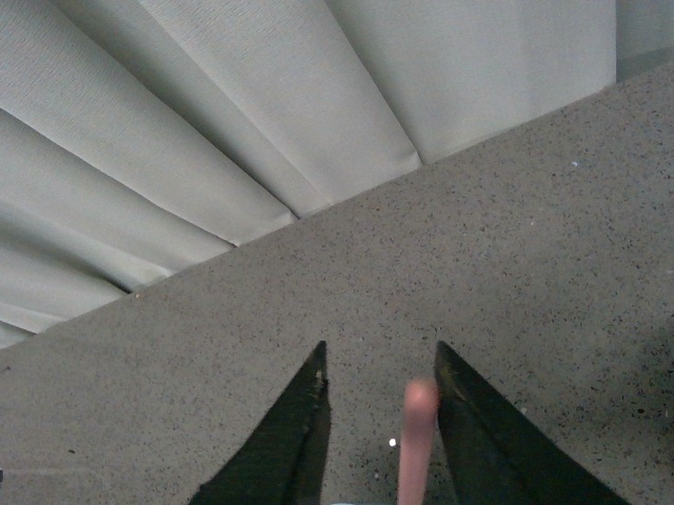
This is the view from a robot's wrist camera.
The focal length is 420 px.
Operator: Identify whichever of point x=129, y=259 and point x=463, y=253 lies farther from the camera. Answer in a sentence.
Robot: The farther one is point x=129, y=259.
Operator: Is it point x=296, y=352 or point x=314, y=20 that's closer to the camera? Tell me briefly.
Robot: Point x=314, y=20, by the look of it.
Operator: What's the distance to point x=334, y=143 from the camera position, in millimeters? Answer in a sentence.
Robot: I'd estimate 344 mm.
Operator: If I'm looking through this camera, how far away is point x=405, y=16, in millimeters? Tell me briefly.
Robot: Close to 285 mm.
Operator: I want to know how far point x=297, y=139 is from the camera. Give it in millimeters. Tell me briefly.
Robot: Estimated at 330 mm.
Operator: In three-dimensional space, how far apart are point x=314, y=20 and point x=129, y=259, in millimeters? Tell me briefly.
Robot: 349 mm
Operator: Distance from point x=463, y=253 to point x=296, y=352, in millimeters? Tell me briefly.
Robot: 167 mm or so.
